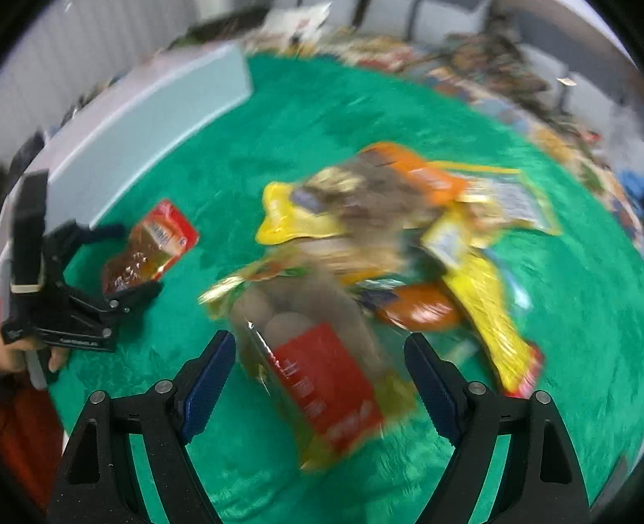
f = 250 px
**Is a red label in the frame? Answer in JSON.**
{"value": true}

